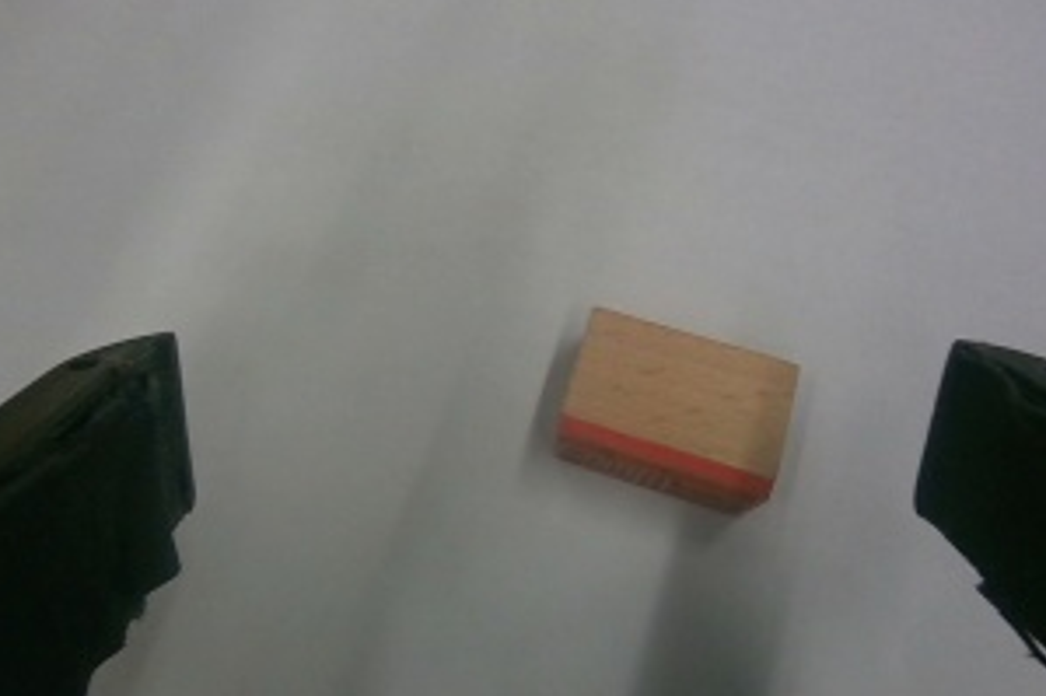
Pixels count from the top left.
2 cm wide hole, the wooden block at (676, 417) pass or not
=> no
